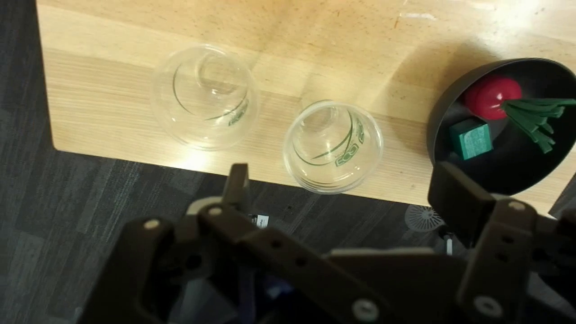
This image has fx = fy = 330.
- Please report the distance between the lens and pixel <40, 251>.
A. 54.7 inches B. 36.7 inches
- A.
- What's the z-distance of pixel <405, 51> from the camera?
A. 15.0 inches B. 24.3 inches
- A.
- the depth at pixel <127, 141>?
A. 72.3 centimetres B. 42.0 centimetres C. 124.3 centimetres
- B.
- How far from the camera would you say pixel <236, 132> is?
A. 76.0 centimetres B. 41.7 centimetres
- B.
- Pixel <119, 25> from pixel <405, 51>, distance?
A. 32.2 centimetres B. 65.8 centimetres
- A.
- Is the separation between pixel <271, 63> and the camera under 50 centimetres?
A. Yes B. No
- A.
